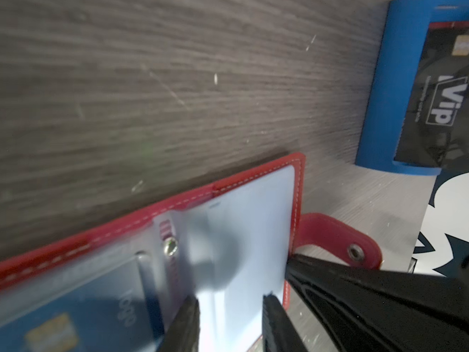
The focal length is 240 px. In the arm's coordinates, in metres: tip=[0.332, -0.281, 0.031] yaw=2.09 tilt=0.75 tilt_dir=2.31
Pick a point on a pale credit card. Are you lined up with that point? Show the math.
Pale credit card: at (248, 236)
Where the gripper would land, going straight down: (219, 309)
Error right in the image ≈ 0.016 m
Error up in the image ≈ 0.026 m
Image right, in the arm's axes = (cos(yaw), sin(yaw)) = (cos(2.09), sin(2.09)) = (-0.496, 0.868)
Image up, in the arm's axes = (-sin(yaw), cos(yaw)) = (-0.868, -0.496)
Move = error right · image right + error up · image up = 0.016 · (-0.496, 0.868) + 0.026 · (-0.868, -0.496) = (-0.031, 0.001) m
Target = tip + move = (0.332, -0.281) + (-0.031, 0.001) = (0.301, -0.280) m
Distance to move = √((-0.031)² + 0.001²) = 0.031 m
Lined up (within 0.02 m)? 0.031 ≥ 0.02, so no
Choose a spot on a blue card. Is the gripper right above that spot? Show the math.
Blue card: at (29, 339)
Where the gripper would land, going straight down: (219, 309)
Error right in the image ≈ -0.056 m
Error up in the image ≈ 0.026 m (measured in the arm's xy plane; from this camera angle, the point appears below the landing spot)
Image right, in the arm's axes = (cos(yaw), sin(yaw)) = (cos(2.09), sin(2.09)) = (-0.496, 0.868)
Image up, in the arm's axes = (-sin(yaw), cos(yaw)) = (-0.868, -0.496)
Move = error right · image right + error up · image up = -0.056 · (-0.496, 0.868) + 0.026 · (-0.868, -0.496) = (0.005, -0.062) m
Target = tip + move = (0.332, -0.281) + (0.005, -0.062) = (0.337, -0.343) m
Distance to move = √(0.005² + (-0.062)²) = 0.062 m
Lined up (within 0.02 m)? 0.062 ≥ 0.02, so no
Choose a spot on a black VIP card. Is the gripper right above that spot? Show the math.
Black VIP card: at (461, 93)
Where the gripper would land, going straight down: (219, 309)
Error right in the image ≈ 0.165 m
Error up in the image ≈ 0.077 m
Image right, in the arm's axes = (cos(yaw), sin(yaw)) = (cos(2.09), sin(2.09)) = (-0.496, 0.868)
Image up, in the arm's axes = (-sin(yaw), cos(yaw)) = (-0.868, -0.496)
Move = error right · image right + error up · image up = 0.165 · (-0.496, 0.868) + 0.077 · (-0.868, -0.496) = (-0.149, 0.105) m
Target = tip + move = (0.332, -0.281) + (-0.149, 0.105) = (0.183, -0.176) m
Distance to move = √((-0.149)² + 0.105²) = 0.182 m
Lined up (within 0.02 m)? 0.182 ≥ 0.02, so no
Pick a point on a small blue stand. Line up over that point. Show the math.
Small blue stand: at (396, 83)
Where the gripper would land, going straight down: (219, 309)
Error right in the image ≈ 0.144 m
Error up in the image ≈ 0.083 m
Image right, in the arm's axes = (cos(yaw), sin(yaw)) = (cos(2.09), sin(2.09)) = (-0.496, 0.868)
Image up, in the arm's axes = (-sin(yaw), cos(yaw)) = (-0.868, -0.496)
Move = error right · image right + error up · image up = 0.144 · (-0.496, 0.868) + 0.083 · (-0.868, -0.496) = (-0.143, 0.084) m
Target = tip + move = (0.332, -0.281) + (-0.143, 0.084) = (0.189, -0.197) m
Distance to move = √((-0.143)² + 0.084²) = 0.166 m
Lined up before moving (within 0.02 m)? 0.166 ≥ 0.02, so no
